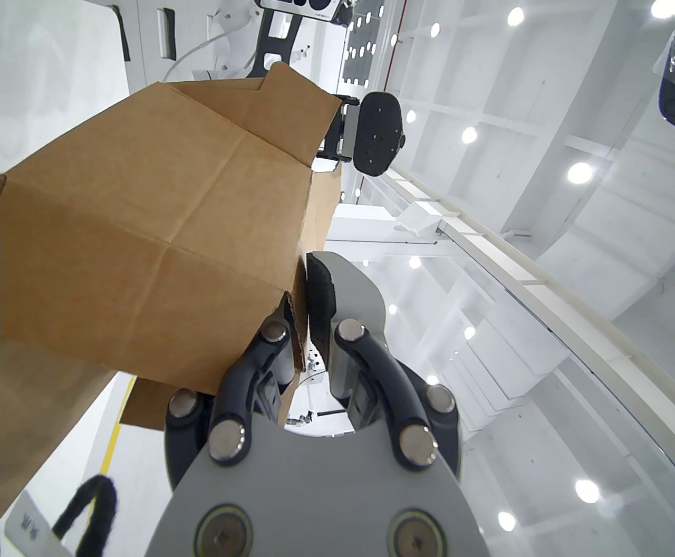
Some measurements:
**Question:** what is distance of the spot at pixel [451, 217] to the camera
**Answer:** About 4.81 m.

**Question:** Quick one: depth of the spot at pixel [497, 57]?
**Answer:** Close to 4.39 m.

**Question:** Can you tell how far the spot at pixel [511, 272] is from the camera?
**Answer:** Depth: 3.58 m.

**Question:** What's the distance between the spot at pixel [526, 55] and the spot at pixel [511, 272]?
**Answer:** ~3.94 m

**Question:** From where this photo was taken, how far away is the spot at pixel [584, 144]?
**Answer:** The depth is 3.54 m.

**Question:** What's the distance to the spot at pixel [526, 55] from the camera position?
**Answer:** Roughly 3.95 m.

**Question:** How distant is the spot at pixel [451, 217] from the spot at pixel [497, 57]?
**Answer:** They're about 3.20 m apart.

